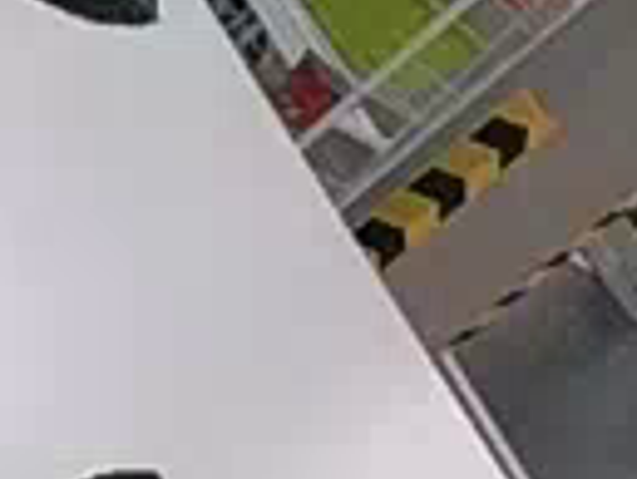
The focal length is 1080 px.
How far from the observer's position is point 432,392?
656mm

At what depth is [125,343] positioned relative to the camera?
1.457ft

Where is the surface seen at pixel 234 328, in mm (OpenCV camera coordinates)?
(-36, 41, 522)

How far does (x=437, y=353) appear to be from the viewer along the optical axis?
330.1 centimetres

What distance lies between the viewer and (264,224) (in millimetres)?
637

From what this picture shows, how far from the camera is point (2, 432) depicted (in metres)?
0.357

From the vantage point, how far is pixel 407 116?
1.945 meters

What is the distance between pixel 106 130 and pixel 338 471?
0.205 meters

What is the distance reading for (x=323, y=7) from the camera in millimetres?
1939

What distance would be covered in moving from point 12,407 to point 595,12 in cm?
218.6

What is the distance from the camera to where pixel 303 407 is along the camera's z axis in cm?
51.8

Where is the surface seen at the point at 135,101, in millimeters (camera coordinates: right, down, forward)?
(-94, -75, 619)

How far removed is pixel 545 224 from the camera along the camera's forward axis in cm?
291.6

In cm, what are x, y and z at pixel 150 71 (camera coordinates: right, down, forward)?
(-9.3, -9.8, 66.4)
